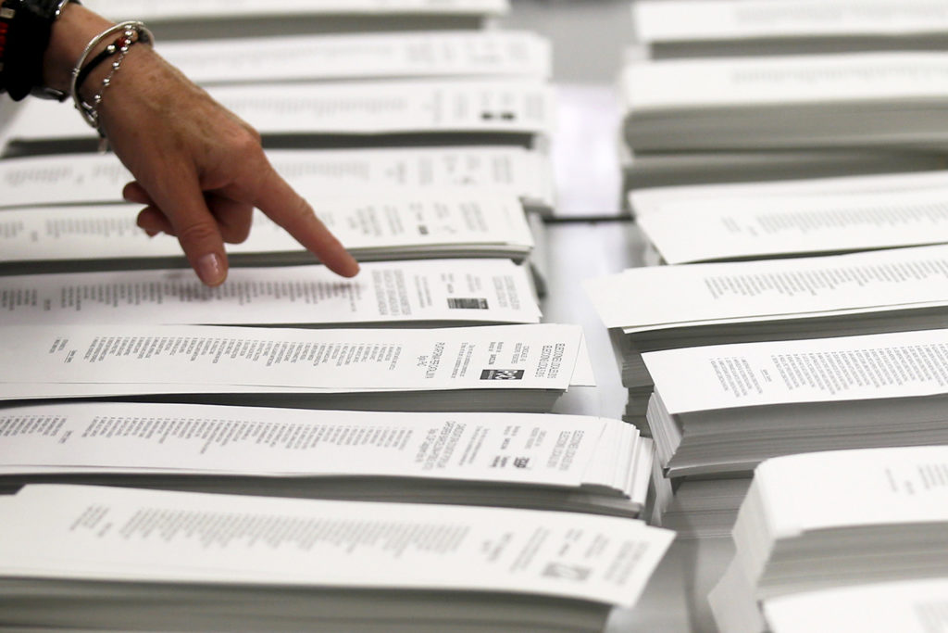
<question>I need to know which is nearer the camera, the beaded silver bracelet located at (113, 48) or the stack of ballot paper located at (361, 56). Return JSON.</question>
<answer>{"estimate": "beaded silver bracelet"}</answer>
